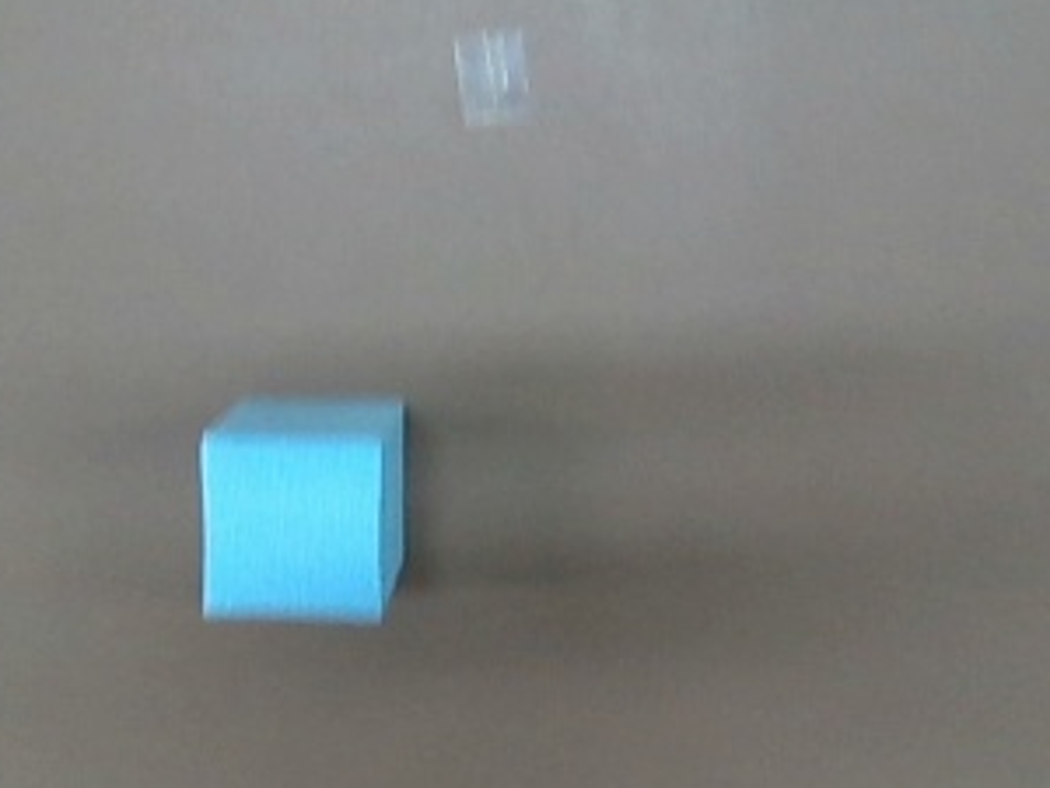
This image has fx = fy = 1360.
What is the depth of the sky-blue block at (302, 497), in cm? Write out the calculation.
Real size ≈ 7.7 cm
Opposite edges: (302, 401), (302, 618)
Size in pixels = 618 − 401 = 217 px
Distance = focal length × real size / size in pixels = 1360 × 7.7 / 217 = 48.3 cm
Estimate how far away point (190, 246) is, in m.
0.492
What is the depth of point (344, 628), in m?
0.513
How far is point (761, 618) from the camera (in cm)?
50.2
